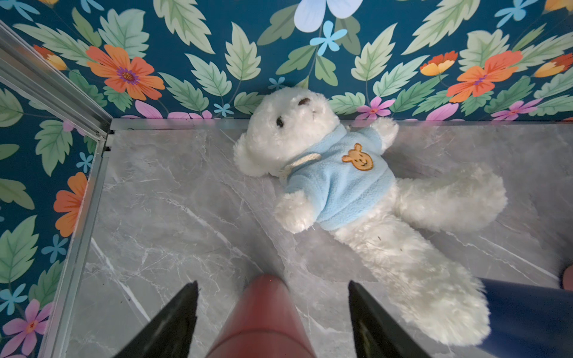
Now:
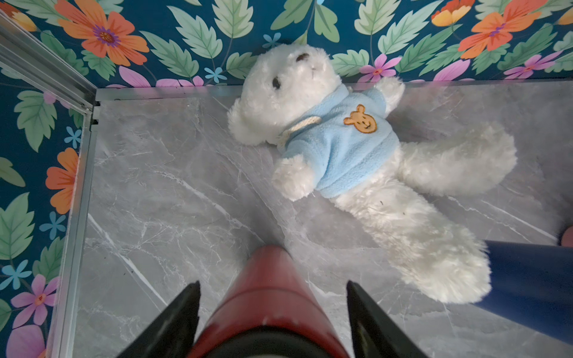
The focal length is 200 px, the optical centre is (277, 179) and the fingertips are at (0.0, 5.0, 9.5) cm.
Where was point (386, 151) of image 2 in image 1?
[382, 187]
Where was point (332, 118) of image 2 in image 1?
[331, 156]
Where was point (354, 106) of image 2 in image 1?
[352, 144]
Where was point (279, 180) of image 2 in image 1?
[281, 214]
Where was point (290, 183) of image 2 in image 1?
[291, 217]
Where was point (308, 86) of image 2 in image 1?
[309, 127]
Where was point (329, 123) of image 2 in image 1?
[328, 160]
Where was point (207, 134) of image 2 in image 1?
[213, 164]
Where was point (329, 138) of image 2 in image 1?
[328, 174]
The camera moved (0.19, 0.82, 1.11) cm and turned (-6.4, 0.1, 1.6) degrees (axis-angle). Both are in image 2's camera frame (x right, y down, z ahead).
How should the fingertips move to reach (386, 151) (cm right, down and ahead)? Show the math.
Match in image 1: (382, 187)
Lens distortion: small, but non-square pixels can throw off triangulation
Depth ≈ 20.3 cm
Right of the camera = (x - centre x) × depth / focal length = (386 - 277) × 20.3 / 200 = 11.1 cm
Down from the camera = (y - centre y) × depth / focal length = (151 - 179) × 20.3 / 200 = -2.8 cm
Offset = (right, down, depth) - fingertips = (11.1, -2.8, 20.3) - (0.0, 5.0, 9.5) = (11.1, -7.8, 10.8) cm
Between the fingers? no
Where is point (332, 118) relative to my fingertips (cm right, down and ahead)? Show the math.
Match in image 1: (331, 156)
Lens distortion: small, but non-square pixels can throw off triangulation
Depth ≈ 20.3 cm
Right of the camera ≈ 5.7 cm
Down from the camera ≈ -5.8 cm
Offset = (right, down, depth) - fingertips = (5.7, -5.8, 20.3) - (0.0, 5.0, 9.5) = (5.7, -10.8, 10.8) cm
Between the fingers? no
